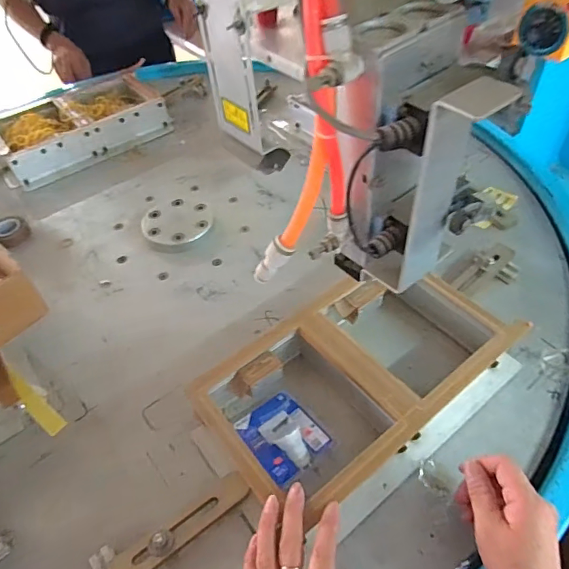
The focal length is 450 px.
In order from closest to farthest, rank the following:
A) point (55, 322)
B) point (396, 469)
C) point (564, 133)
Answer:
point (396, 469) → point (55, 322) → point (564, 133)

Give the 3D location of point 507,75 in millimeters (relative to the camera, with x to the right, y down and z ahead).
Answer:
(113, -106, 231)

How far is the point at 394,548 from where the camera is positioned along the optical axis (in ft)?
1.442

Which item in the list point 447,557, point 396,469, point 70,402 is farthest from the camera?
point 70,402

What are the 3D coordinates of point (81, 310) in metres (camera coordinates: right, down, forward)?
(-0.297, 0.039, 0.654)

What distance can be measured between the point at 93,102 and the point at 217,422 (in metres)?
0.842

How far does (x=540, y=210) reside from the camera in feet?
2.483

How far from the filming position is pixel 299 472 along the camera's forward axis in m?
0.477

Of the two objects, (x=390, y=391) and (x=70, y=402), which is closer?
(x=390, y=391)

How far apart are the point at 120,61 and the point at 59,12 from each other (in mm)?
223

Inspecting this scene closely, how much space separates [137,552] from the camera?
419 mm

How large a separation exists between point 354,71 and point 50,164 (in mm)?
833

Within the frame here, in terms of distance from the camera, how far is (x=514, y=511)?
0.374m

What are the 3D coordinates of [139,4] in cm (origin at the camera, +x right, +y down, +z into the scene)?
(-48.5, -93.6, 150.8)

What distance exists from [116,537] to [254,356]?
0.758ft

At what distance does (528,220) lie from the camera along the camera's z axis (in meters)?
0.734

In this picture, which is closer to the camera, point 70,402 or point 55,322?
point 70,402

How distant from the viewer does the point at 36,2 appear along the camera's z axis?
4.466ft

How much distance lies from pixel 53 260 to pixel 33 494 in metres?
0.376

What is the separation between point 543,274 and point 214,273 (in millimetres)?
482

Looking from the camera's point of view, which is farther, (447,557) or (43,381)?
(43,381)

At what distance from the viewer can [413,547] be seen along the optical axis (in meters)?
0.439

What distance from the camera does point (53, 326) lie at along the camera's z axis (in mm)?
632
